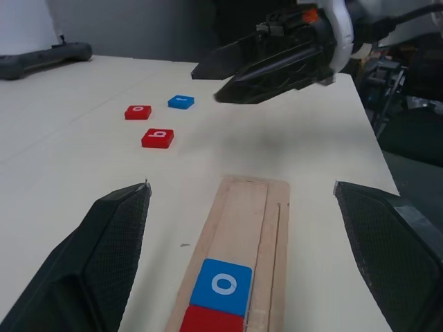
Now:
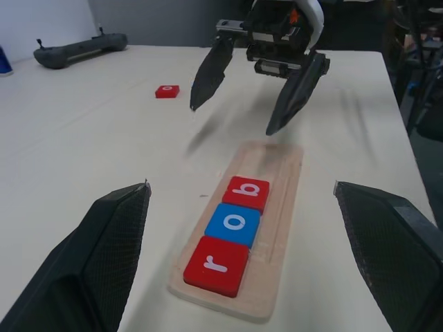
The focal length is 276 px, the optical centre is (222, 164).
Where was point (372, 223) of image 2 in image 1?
on the gripper
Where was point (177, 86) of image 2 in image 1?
[149, 107]
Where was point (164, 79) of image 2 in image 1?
[134, 98]
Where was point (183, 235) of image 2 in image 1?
[164, 299]
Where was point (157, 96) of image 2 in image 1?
[127, 117]
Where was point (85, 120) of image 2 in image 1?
[44, 146]
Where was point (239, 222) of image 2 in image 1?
[229, 284]
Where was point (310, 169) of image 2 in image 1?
[297, 208]
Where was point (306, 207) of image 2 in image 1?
[298, 255]
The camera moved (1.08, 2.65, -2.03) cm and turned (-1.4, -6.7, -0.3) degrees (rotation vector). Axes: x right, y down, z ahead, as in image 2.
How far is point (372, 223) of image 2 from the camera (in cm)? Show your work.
Match in image 1: it moves with the camera, so can't triangulate
Depth: about 8.1 cm
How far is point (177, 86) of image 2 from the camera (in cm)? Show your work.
Match in image 1: (149, 107)
Lens distortion: small
Corrected for the turn = (149, 107) rotated by (1.4, 6.7, 0.3) degrees = (183, 101)
Shift in y = 101 - 86 = 15 px
Pixels from centre = 101 - 164 = -63 px
Depth = (focal length * move down - pixels from centre * move ahead) / shift = (276 * 2.65 - (-63) * (-2.03)) / 15 = (731.4 - 127.89) / 15 = 603.51 / 15 = 40.2 cm
